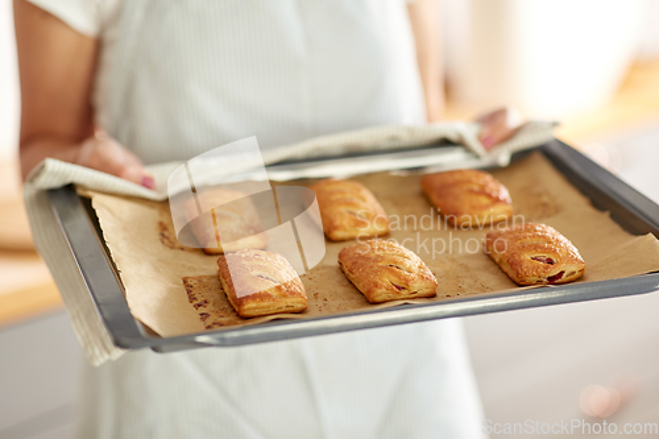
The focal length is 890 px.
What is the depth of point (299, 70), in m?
0.879
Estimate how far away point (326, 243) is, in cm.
75.8
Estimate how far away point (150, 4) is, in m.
0.828
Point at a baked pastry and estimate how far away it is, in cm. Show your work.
Pixel: (534, 255)
Opposite edges: (485, 241), (584, 268)
Apparent size = sqrt((584 - 485)^2 + (268 - 241)^2) = 103 px
Physical size ≈ 8.0 cm
Depth = focal length * physical size / apparent size = 890 * 8.0 / 103 = 69.1 cm
